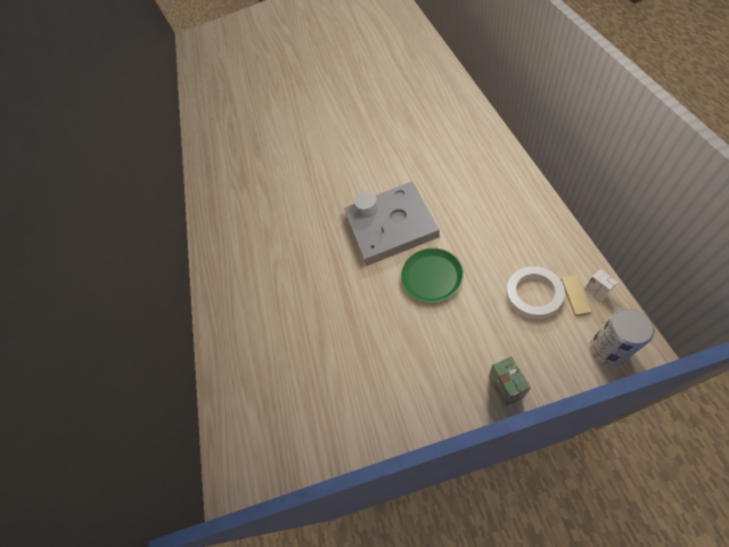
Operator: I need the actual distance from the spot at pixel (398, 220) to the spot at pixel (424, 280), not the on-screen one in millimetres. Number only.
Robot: 172
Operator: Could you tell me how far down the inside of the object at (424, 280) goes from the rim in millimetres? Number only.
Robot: 12
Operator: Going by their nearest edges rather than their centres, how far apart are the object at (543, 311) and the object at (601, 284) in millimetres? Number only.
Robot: 45
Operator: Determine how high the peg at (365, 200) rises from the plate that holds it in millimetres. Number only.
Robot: 35
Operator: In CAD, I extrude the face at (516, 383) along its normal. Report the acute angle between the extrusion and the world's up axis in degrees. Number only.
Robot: 0
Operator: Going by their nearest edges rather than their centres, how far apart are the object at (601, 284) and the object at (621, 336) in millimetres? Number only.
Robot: 66
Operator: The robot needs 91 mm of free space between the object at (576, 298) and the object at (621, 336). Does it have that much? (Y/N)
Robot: N
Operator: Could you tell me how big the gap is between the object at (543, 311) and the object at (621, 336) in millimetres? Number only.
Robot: 80
